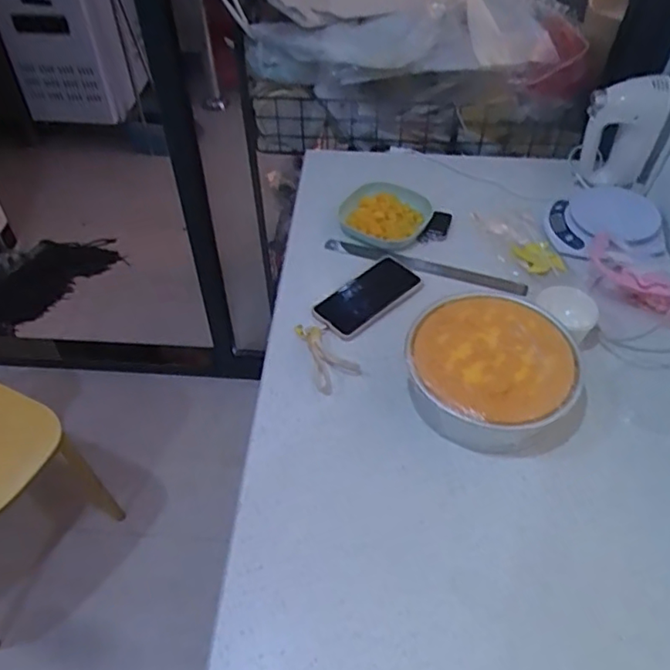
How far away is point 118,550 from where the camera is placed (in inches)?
58.89

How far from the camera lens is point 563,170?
1.047 metres

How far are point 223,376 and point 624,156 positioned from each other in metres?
1.304

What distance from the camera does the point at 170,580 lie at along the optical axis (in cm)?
142.3

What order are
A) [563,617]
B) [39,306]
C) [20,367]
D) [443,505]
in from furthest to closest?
1. [39,306]
2. [20,367]
3. [443,505]
4. [563,617]

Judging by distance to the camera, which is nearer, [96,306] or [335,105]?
[335,105]

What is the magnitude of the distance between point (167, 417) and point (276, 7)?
1.146 metres

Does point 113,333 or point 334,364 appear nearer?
point 334,364

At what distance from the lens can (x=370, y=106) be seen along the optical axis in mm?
1135

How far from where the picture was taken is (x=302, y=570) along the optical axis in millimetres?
651

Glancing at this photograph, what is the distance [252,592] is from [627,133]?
843mm

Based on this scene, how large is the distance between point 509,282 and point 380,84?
448 millimetres

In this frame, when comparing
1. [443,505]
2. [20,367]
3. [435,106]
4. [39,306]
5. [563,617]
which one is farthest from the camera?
[39,306]

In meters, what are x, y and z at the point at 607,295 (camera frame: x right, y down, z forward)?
(0.394, -0.058, 0.871)

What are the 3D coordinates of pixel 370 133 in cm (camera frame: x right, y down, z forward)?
(7.2, -40.4, 120.4)

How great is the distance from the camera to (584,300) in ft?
2.606

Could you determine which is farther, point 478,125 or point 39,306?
point 39,306

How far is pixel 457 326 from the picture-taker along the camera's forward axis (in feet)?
2.537

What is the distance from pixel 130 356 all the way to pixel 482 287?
4.517 ft

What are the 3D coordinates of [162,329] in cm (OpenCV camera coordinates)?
(-57.9, -1.9, 201.9)

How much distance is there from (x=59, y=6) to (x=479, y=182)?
1197 millimetres

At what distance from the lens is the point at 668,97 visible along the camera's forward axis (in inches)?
33.97

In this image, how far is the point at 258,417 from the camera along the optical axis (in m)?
0.765
